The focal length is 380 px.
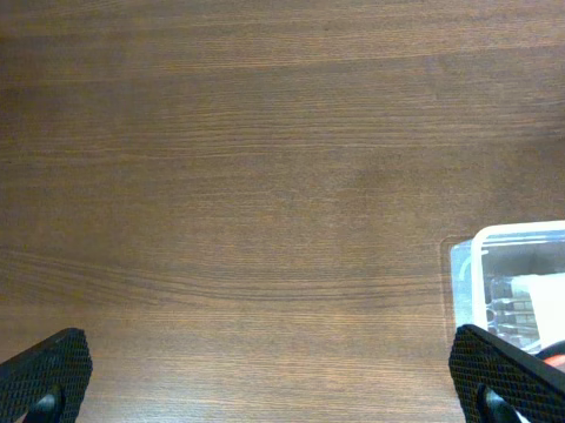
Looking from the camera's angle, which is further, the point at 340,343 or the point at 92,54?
the point at 92,54

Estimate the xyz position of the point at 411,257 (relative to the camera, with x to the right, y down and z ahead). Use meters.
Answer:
(0.134, 0.048, 0.400)

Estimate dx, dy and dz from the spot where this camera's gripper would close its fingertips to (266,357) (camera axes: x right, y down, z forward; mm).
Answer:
(-14, 122, 310)

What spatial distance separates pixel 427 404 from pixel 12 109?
1.997 feet

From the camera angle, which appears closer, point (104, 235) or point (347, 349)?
point (347, 349)

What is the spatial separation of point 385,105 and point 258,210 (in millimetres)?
184

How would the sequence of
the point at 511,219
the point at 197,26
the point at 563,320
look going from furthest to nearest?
the point at 197,26
the point at 511,219
the point at 563,320

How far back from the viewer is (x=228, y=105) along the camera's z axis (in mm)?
451

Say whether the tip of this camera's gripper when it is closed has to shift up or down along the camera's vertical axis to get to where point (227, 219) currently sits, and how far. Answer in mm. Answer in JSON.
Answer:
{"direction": "up", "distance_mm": 25}

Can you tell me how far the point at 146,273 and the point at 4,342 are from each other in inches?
7.83

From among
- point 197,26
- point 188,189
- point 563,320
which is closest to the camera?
point 563,320

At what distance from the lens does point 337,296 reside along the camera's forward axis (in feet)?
1.33

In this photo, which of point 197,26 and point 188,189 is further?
point 197,26

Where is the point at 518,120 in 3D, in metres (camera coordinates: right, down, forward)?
(0.248, -0.096, 0.405)

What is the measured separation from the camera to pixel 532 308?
1.142 feet

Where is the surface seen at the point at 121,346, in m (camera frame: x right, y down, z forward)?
(-0.182, 0.153, 0.427)

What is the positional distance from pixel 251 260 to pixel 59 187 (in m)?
0.26

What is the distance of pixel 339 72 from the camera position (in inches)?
17.28

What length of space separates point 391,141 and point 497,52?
151 mm

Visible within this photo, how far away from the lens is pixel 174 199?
44.4 centimetres

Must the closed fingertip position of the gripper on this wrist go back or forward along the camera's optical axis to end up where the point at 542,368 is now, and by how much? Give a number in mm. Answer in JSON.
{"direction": "back", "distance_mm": 25}

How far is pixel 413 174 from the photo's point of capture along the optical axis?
41.1 cm

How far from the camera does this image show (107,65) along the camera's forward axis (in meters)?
0.48

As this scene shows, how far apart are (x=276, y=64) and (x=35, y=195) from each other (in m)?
0.34

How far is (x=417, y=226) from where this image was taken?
40.3 cm

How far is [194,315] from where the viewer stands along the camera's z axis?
1.382ft

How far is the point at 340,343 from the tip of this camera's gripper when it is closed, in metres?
0.33
